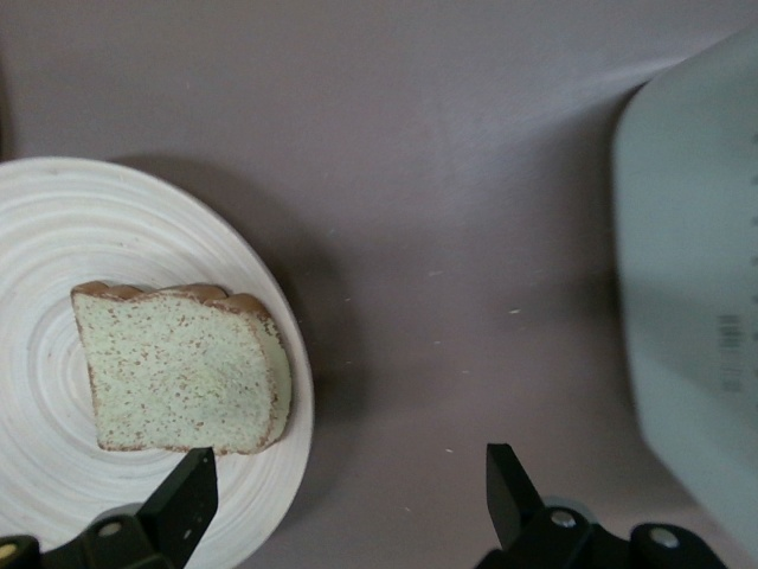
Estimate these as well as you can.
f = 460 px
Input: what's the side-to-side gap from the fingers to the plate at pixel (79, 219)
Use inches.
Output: 7.1 to the left
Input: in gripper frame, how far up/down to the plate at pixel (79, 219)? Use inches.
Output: 3.4 up
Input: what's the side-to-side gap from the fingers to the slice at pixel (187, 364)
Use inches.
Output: 4.4 to the left
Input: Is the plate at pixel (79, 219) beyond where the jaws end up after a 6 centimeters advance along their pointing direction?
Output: Yes.
